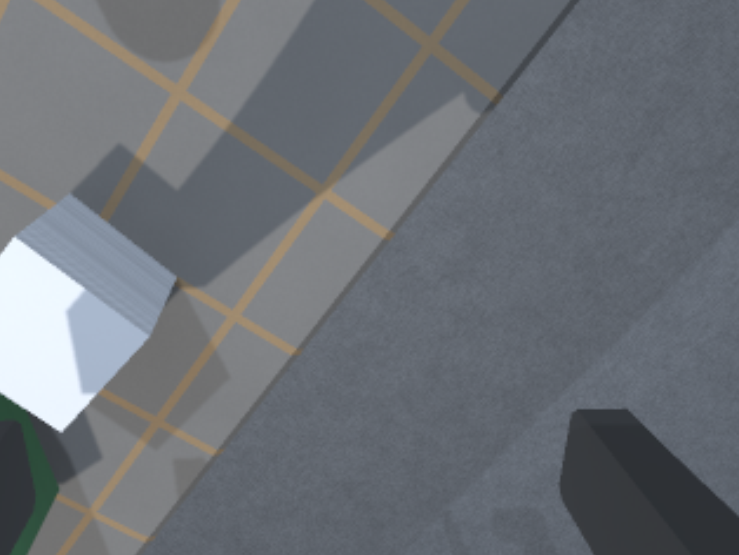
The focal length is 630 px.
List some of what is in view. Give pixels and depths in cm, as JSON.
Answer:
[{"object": "block", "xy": [57, 313], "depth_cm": 9.8}]

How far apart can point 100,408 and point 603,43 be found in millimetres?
1040

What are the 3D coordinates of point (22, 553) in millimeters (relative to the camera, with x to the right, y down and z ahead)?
(-71, 56, 120)

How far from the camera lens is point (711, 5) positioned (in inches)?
39.62

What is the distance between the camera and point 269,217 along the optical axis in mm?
122

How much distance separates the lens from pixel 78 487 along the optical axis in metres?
0.142

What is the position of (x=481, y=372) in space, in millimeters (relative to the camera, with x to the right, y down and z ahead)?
(207, 181, 1213)

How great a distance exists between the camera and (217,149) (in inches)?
4.57

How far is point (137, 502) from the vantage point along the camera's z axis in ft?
0.476

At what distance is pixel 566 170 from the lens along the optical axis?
107.9 centimetres

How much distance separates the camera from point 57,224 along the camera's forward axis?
104 millimetres

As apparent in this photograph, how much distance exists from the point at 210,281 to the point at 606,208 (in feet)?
3.548

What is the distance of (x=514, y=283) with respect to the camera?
3.768 ft

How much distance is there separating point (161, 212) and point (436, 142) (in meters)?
0.054
